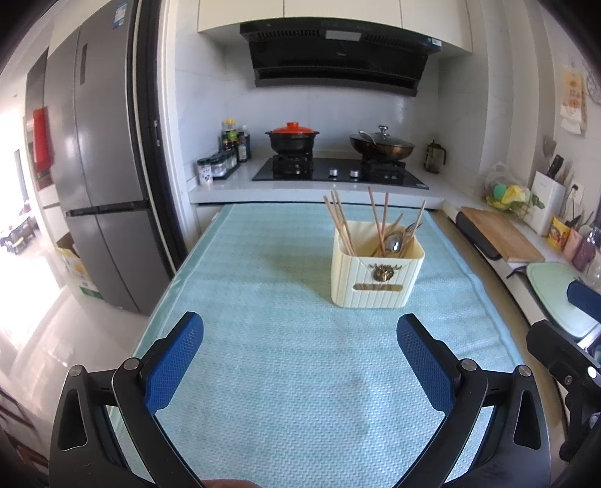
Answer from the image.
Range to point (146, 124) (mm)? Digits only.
603
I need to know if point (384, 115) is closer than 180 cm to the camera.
yes
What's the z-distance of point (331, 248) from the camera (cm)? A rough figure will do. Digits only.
61
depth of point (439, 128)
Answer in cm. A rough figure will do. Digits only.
105
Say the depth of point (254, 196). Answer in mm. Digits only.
831
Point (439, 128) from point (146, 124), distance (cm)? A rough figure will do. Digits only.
146
